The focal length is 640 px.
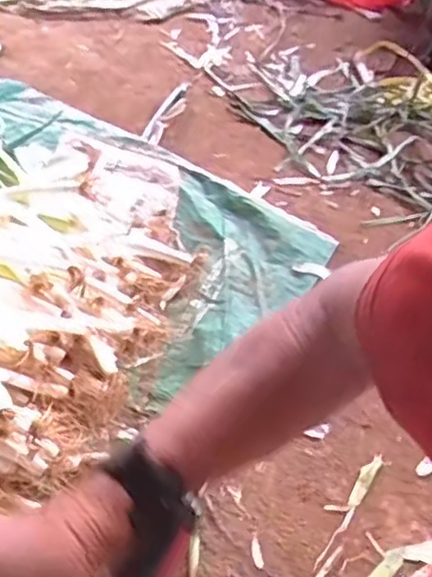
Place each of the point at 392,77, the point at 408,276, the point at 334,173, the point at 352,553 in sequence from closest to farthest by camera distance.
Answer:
the point at 408,276 < the point at 352,553 < the point at 334,173 < the point at 392,77

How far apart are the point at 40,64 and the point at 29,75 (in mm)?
37

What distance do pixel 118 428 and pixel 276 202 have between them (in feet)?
1.782

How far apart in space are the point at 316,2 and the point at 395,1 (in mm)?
192

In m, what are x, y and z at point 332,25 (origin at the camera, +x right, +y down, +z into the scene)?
(0.277, -0.631, 1.597)

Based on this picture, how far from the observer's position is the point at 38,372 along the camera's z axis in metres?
0.829

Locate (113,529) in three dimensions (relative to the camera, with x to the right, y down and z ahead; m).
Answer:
(-0.052, 0.122, 0.318)

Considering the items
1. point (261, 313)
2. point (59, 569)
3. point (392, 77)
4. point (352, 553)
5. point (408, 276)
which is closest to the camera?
point (59, 569)

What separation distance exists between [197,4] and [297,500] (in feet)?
4.409

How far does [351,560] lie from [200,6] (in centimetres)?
142.6

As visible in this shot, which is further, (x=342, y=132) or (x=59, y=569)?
(x=342, y=132)

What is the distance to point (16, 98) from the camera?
1.457 m

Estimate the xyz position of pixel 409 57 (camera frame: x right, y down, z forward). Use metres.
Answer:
(0.432, -0.516, 1.499)

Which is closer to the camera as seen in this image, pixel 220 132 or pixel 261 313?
pixel 261 313

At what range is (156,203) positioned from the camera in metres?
1.223

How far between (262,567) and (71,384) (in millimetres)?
340

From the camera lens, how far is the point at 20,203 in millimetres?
1053

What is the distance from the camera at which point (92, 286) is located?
3.093ft

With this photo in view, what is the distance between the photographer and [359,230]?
1.215 m

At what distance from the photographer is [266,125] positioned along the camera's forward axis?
55.80 inches

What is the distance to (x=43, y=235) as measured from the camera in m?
1.007

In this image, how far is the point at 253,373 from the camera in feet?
1.295

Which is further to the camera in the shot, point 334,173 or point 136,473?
point 334,173
